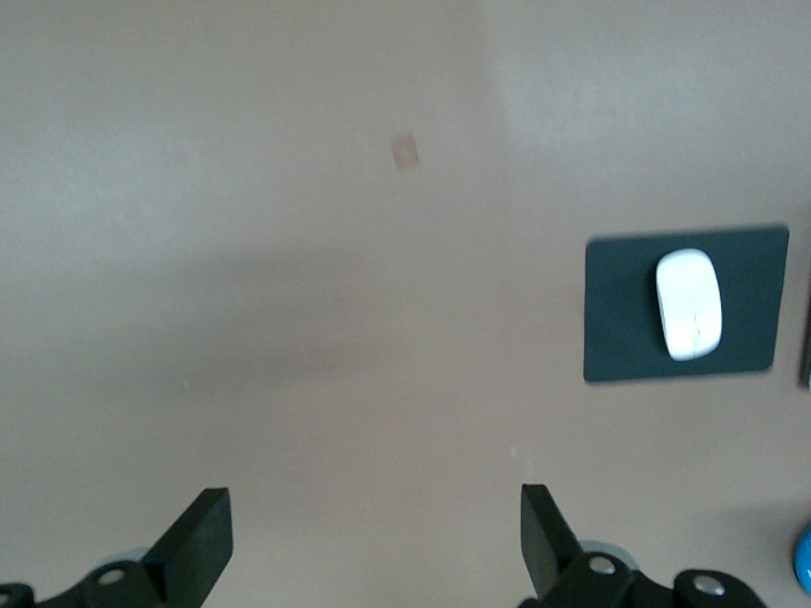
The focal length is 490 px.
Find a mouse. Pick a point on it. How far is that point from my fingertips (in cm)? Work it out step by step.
Where the fingertips would meet: at (378, 495), depth ≈ 16.4 cm
Mouse: at (688, 291), depth ≈ 49.2 cm
Forward = object depth - fingertip depth = 49.2 - 16.4 = 32.8 cm
Right of the fingertips ≈ 29.2 cm
Down from the fingertips ≈ -8.0 cm
Total distance = sqrt(forward^2 + right^2 + down^2) = sqrt(32.8^2 + 29.2^2 + (-8.0)^2) = 44.6 cm
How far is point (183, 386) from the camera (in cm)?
54.8
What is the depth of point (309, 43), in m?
0.455
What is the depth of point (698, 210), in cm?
49.4
